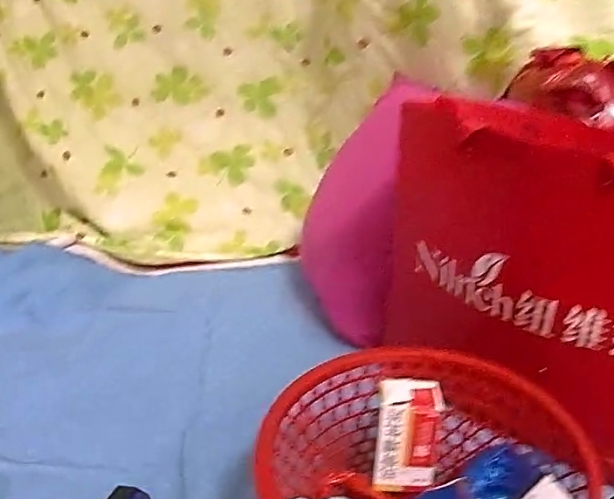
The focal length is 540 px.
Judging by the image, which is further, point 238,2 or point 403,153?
point 238,2

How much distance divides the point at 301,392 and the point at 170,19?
3.422 feet

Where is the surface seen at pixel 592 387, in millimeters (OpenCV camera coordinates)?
(258, 120, 425)

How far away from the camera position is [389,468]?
1.317 feet

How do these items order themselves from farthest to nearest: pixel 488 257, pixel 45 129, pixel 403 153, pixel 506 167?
pixel 45 129 > pixel 403 153 > pixel 488 257 > pixel 506 167

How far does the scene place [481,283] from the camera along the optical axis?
47.5cm

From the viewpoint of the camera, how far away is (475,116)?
0.55 meters

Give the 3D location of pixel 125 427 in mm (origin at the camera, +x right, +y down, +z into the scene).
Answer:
(-210, 192, 559)

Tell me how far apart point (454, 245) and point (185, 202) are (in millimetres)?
754

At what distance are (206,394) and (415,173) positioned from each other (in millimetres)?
346

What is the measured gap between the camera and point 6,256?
0.88 m

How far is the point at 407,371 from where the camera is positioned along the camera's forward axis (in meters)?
0.44

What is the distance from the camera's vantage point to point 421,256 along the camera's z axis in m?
0.55

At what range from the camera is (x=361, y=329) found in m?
0.70

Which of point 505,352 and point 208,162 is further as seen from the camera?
point 208,162

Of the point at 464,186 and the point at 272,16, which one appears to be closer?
the point at 464,186

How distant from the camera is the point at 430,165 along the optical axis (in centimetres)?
49.7

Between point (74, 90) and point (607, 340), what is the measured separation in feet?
3.88

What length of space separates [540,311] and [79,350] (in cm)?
61.7

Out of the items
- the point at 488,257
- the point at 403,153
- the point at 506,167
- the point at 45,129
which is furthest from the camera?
the point at 45,129

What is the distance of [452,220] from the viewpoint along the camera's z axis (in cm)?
48.9

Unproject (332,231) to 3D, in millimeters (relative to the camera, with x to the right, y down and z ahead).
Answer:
(35, -25, 746)

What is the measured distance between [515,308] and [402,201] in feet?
0.55
